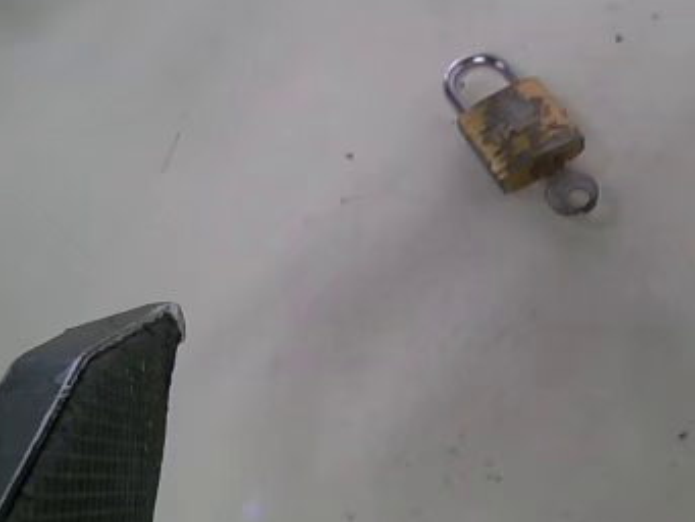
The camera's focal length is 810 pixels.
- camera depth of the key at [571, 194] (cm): 17.0
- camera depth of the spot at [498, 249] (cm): 16.8
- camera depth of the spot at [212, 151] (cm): 20.2
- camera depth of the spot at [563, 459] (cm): 13.9
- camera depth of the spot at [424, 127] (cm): 18.9
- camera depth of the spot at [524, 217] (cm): 17.0
